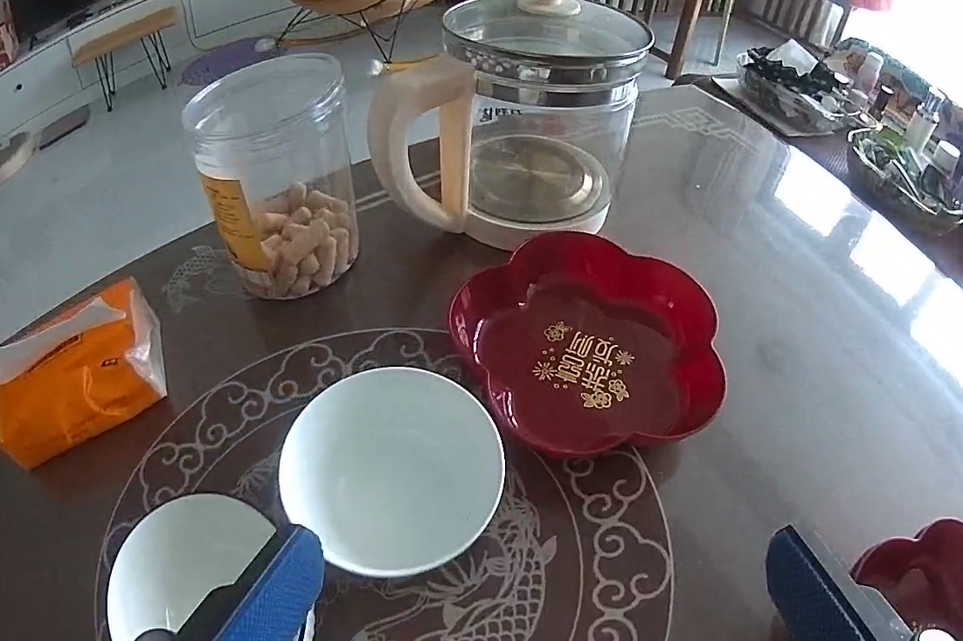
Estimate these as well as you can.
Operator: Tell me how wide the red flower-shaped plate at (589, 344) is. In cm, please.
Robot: 17.0 centimeters
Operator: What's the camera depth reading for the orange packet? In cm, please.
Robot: 26.2 centimeters
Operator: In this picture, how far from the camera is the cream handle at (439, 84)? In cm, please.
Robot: 30.3 centimeters
